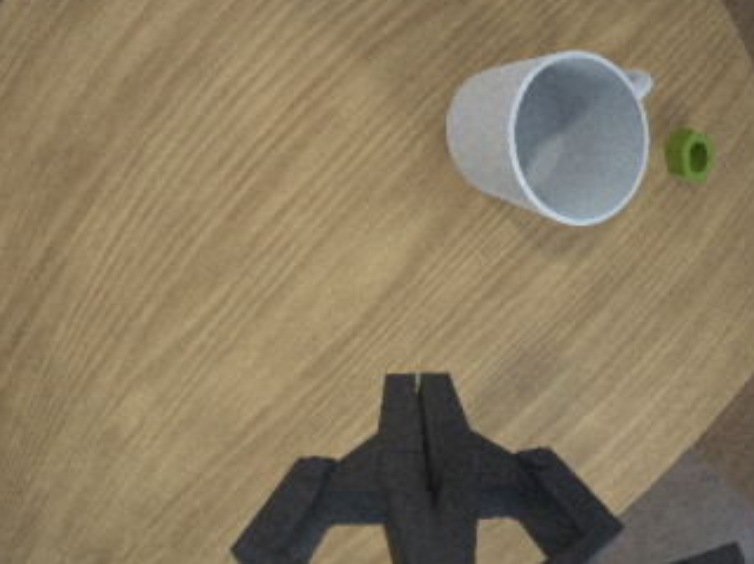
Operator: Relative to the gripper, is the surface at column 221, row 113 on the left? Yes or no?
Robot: Yes
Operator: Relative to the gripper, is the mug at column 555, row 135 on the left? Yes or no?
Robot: No
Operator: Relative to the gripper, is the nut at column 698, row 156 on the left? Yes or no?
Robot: No
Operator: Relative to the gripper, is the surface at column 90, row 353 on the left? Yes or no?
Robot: Yes
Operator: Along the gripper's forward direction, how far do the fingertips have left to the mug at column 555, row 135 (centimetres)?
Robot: Approximately 20.2 centimetres.
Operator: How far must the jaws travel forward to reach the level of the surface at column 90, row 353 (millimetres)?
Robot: About 129 millimetres.
